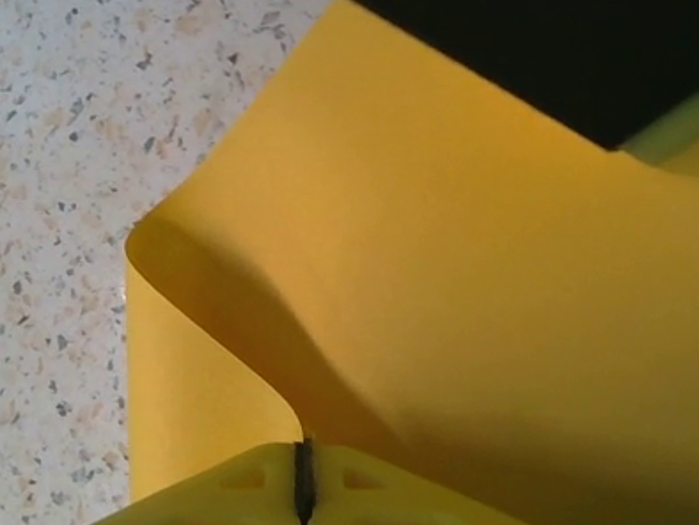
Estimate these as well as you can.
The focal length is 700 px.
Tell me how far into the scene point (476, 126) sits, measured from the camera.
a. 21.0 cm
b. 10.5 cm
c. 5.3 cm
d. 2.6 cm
b.
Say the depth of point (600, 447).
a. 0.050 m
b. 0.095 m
b.
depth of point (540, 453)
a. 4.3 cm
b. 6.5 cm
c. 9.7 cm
c.
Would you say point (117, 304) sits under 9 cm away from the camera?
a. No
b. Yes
a.
